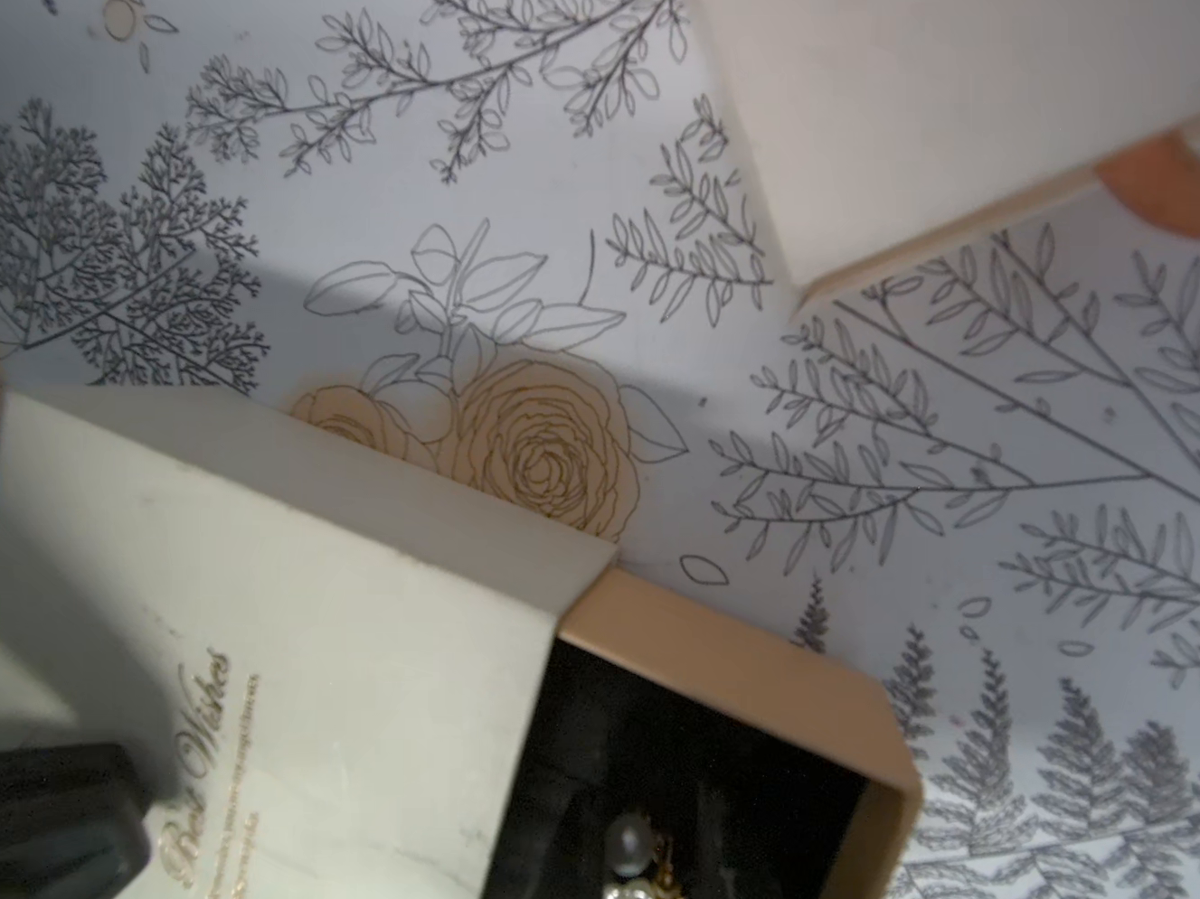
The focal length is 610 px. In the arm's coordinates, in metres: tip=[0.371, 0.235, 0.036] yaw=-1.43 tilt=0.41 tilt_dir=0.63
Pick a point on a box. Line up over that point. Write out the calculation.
Box: pixel (270, 609)
Where the gripper would land: (648, 821)
Offset right in the picture ≈ -0.054 m
Offset up in the picture ≈ 0.033 m
Picture right, in the arm's axes = (cos(yaw), sin(yaw)) = (cos(-1.43), sin(-1.43)) = (0.140, -0.990)
Picture up, in the arm's axes = (-sin(yaw), cos(yaw)) = (0.990, 0.140)
Move = offset right * picture right + offset up * picture up = -0.054 * (0.140, -0.990) + 0.033 * (0.990, 0.140) = (0.025, 0.058) m
New position = tip + move = (0.371, 0.235) + (0.025, 0.058) = (0.396, 0.293) m
Distance to move = sqrt(0.025^2 + 0.058^2) = 0.063 m
Already lined up (within 0.02 m)? 0.063 >= 0.02, so no
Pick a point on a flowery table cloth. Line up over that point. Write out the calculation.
Flowery table cloth: pixel (1109, 481)
Where the gripper would land: (648, 821)
Offset right in the picture ≈ 0.070 m
Offset up in the picture ≈ 0.051 m
Picture right, in the arm's axes = (cos(yaw), sin(yaw)) = (cos(-1.43), sin(-1.43)) = (0.140, -0.990)
Picture up, in the arm's axes = (-sin(yaw), cos(yaw)) = (0.990, 0.140)
Move = offset right * picture right + offset up * picture up = 0.070 * (0.140, -0.990) + 0.051 * (0.990, 0.140) = (0.060, -0.062) m
New position = tip + move = (0.371, 0.235) + (0.060, -0.062) = (0.431, 0.173) m
Distance to move = sqrt(0.060^2 + (-0.062)^2) = 0.086 m
Already lined up (within 0.02 m)? 0.086 >= 0.02, so no
